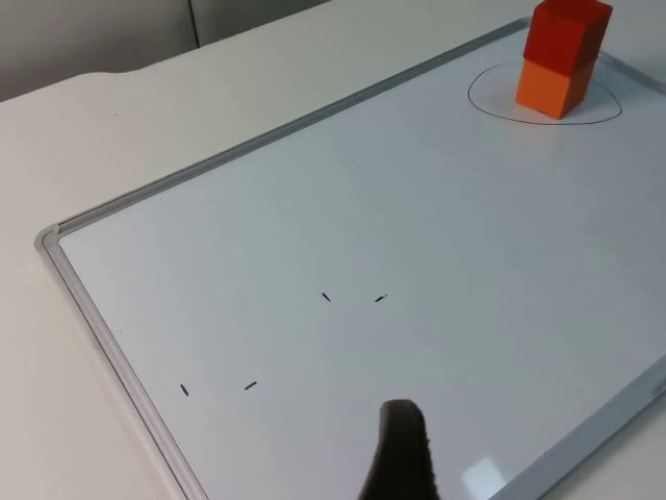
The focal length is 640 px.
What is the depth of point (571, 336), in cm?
46.0
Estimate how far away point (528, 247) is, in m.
0.52
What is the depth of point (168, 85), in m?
0.69
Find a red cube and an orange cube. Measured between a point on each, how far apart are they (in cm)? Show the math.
Red cube: pixel (562, 31), depth ≈ 56.3 cm
Orange cube: pixel (552, 85), depth ≈ 60.1 cm
Gap in the image plane ≈ 3.7 cm
Depth gap = 60.1 - 56.3 = 3.8 cm
Distance = √(gap in the image plane² + depth gap²) = √(3.7² + 3.8²) = 5.3 cm
